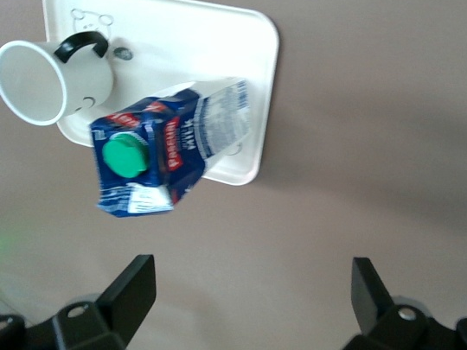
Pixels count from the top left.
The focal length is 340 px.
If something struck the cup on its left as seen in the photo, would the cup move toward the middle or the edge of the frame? The middle.
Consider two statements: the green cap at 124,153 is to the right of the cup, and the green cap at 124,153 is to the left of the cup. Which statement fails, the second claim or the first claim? The second claim.
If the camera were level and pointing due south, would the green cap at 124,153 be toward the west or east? East.
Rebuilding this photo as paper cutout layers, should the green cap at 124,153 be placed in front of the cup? Yes.
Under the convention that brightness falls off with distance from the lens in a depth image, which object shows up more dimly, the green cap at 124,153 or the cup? The cup.
